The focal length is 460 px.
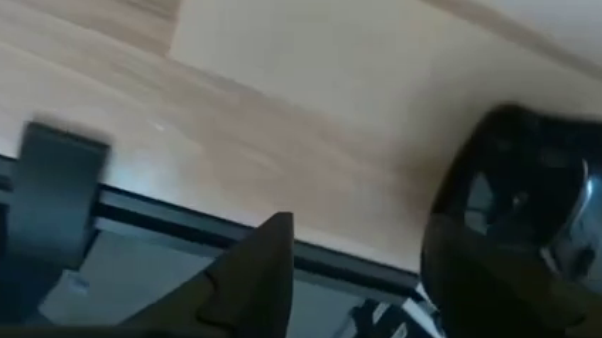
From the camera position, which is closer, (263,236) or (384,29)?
(263,236)

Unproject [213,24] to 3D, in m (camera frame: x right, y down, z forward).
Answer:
(-0.026, -0.043, 0.138)

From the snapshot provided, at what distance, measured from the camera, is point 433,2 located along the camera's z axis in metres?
0.133

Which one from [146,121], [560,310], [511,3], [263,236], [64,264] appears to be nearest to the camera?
[560,310]

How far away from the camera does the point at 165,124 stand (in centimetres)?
15.8

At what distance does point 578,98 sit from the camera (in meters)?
0.150

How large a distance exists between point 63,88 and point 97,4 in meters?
0.032

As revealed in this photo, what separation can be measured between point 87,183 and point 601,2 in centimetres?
17.6

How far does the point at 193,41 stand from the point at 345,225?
9.0 centimetres

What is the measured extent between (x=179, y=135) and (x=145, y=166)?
0.064 ft

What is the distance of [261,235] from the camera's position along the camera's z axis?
93 mm

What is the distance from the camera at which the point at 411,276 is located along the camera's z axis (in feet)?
0.652

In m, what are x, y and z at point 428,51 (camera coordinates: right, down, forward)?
(0.040, -0.036, 0.142)

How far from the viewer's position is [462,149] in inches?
6.29

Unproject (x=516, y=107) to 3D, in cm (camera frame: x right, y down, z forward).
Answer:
(7.2, -2.1, 15.2)

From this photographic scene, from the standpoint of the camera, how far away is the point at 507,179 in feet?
0.487

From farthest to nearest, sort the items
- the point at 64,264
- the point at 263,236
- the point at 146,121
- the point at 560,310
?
1. the point at 64,264
2. the point at 146,121
3. the point at 263,236
4. the point at 560,310

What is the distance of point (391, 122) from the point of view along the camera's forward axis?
0.157 meters

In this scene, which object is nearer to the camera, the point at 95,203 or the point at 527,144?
the point at 527,144

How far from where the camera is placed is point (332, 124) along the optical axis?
0.517 ft

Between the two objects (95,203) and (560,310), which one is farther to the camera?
(95,203)

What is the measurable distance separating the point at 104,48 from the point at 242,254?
0.094 metres
